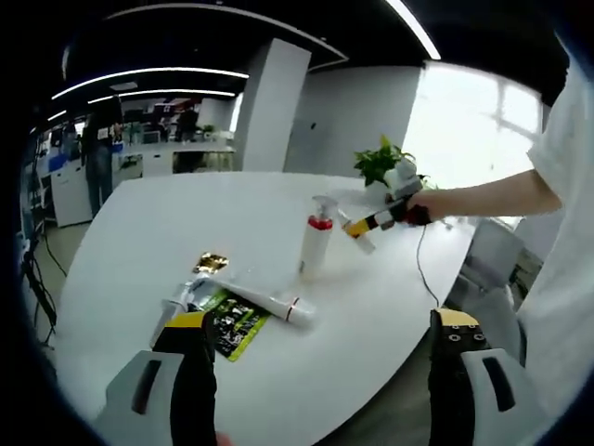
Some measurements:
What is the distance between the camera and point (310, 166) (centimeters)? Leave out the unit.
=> 325.4
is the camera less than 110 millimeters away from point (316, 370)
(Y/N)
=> N
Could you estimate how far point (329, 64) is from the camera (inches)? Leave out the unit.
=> 99.5
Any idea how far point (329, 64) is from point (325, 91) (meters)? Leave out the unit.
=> 0.565
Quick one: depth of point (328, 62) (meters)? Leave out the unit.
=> 2.511
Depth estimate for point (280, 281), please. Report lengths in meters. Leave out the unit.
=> 0.367
